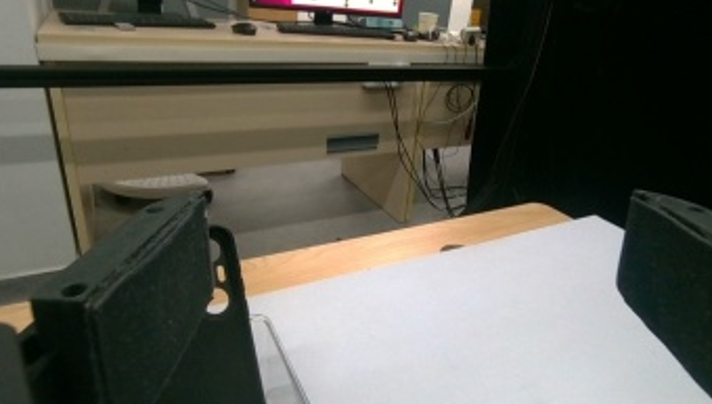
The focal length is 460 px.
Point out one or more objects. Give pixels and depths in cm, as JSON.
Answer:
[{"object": "case", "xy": [233, 350], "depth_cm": 30.5}]

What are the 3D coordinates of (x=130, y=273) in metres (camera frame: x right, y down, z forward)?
(-0.032, 0.010, 0.065)

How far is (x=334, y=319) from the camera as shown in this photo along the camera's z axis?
1.437 feet

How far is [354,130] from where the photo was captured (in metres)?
1.67

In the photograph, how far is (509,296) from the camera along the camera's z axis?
0.49 meters

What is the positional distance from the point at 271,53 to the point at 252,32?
5.37 inches

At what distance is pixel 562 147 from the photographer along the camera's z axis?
5.266 feet

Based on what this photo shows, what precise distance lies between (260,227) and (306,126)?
0.48m

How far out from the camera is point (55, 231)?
1.31 m

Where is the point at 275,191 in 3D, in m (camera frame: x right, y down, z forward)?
(-0.374, -0.050, 2.121)

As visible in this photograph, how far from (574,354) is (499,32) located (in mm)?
1258

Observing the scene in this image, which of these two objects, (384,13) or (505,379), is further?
(384,13)

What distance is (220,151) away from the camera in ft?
4.86

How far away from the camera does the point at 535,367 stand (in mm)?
400

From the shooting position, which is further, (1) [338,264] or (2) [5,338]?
(1) [338,264]

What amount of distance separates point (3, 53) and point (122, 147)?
0.36 m

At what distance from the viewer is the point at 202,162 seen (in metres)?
1.47

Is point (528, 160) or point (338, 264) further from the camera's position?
point (528, 160)
